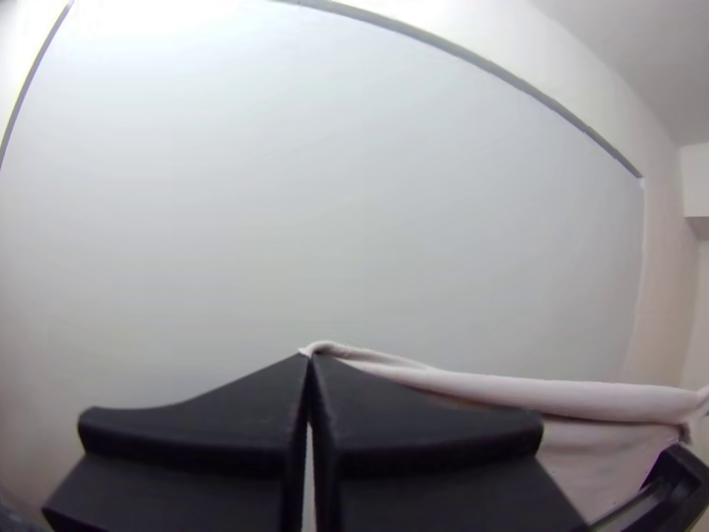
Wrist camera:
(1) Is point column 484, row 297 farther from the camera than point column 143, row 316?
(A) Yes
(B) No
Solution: (A) Yes
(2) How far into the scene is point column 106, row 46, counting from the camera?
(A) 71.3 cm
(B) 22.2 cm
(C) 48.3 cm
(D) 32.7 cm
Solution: (C) 48.3 cm
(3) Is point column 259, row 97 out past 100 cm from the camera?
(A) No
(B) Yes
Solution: (A) No
